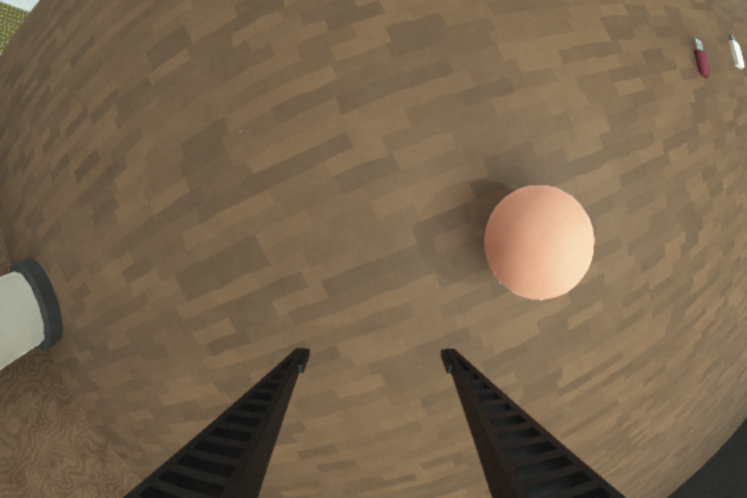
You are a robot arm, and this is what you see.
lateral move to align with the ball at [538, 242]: Right 3 inches
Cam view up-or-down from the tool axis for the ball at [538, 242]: Up
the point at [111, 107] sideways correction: Left 7 inches
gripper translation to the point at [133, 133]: Left 6 inches, up 5 inches, forward 1 inch
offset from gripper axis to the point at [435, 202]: Right 1 inch, up 3 inches
